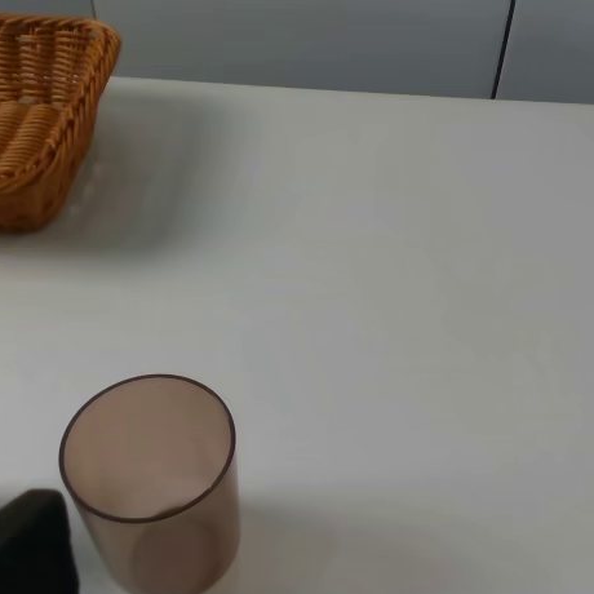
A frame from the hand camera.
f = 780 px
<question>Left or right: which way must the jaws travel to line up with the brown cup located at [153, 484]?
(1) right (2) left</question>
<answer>(2)</answer>
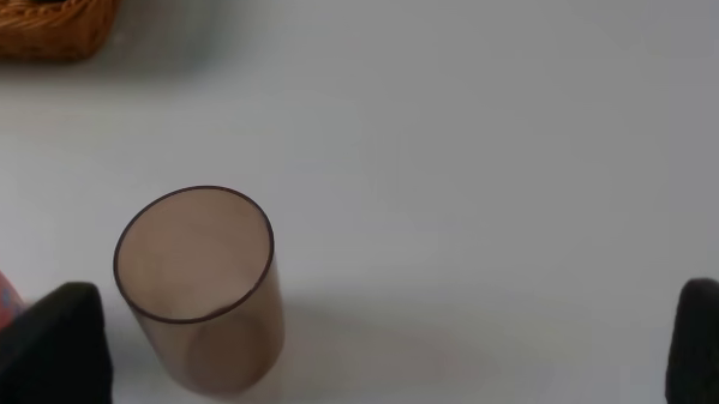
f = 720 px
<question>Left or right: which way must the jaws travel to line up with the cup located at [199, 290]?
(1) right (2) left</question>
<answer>(2)</answer>
